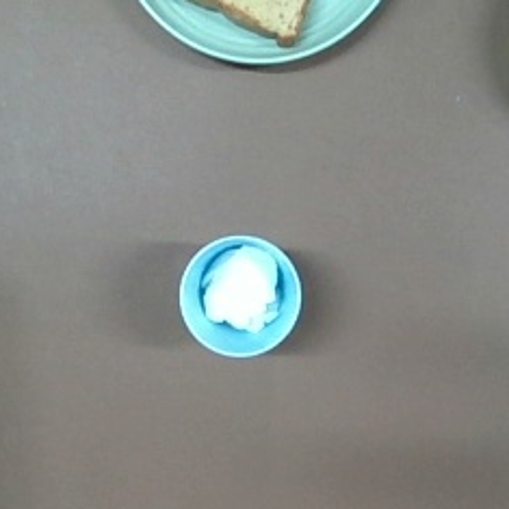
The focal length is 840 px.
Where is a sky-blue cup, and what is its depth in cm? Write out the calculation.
Pixel: (219, 336)
Opposite edges: (180, 296), (299, 296)
Apparent span = 299 - 180 = 119 px
True span ≈ 8.1 cm
Distance from the camera = focal length * true span / apparent span = 840 * 8.1 / 119 = 57.2 cm
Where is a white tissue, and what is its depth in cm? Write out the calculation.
Pixel: (239, 280)
Opposite edges: (240, 248), (240, 330)
Apparent span = 330 - 248 = 82 px
True span ≈ 5.7 cm
Distance from the camera = focal length * true span / apparent span = 840 * 5.7 / 82 = 58.4 cm
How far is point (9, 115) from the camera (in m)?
0.597
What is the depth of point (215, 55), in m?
0.565
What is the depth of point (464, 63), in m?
0.583
